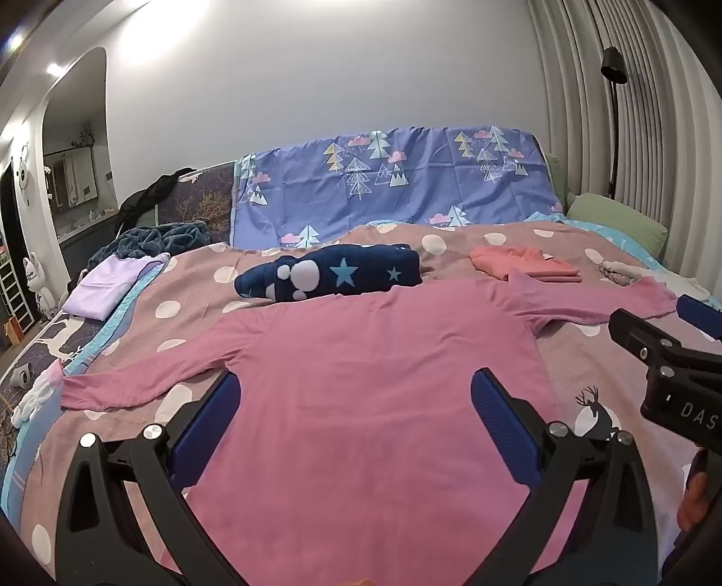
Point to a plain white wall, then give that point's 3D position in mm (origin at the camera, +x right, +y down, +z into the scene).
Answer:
(316,81), at (-204, -1051, 1078)

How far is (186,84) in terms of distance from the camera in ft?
3.297

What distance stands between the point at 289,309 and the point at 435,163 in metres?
0.948

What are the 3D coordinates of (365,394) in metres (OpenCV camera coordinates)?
(0.009, 0.111, 0.290)

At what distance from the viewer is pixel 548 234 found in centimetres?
72.2

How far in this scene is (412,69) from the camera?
1.055m

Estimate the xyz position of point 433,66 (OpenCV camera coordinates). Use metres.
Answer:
(0.395, -1.180, 1.043)

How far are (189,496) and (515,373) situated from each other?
1.229 ft

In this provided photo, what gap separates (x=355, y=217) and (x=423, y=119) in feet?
2.189

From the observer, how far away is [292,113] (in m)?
1.138

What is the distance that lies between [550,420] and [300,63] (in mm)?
1611

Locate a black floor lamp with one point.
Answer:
(614, 68)

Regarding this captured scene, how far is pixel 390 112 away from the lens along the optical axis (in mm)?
1151

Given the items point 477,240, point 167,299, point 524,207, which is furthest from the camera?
point 524,207

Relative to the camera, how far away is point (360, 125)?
1.177 metres

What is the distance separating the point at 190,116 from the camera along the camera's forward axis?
1095 mm

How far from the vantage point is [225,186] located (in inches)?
43.16

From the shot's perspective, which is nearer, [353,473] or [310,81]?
[353,473]

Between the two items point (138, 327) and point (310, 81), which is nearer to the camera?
point (138, 327)
